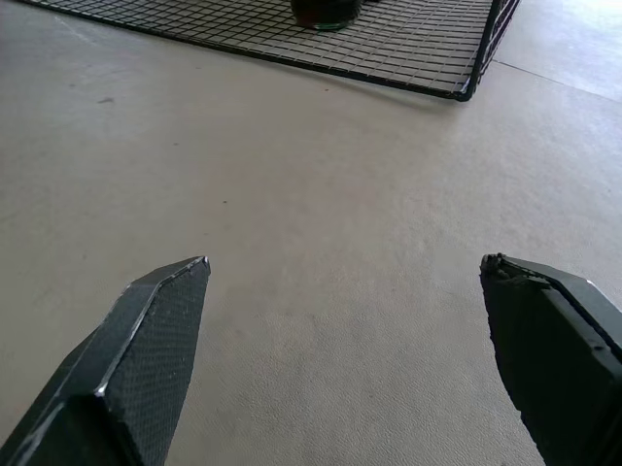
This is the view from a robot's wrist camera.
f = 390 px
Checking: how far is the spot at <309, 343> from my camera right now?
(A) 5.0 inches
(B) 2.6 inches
A

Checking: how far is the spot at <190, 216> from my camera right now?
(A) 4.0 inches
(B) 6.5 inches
B

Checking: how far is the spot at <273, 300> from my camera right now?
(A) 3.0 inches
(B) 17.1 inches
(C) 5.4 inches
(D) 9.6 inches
C

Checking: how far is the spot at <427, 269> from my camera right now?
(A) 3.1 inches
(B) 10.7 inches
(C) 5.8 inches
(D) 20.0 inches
C

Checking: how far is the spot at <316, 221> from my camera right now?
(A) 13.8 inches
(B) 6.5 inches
B

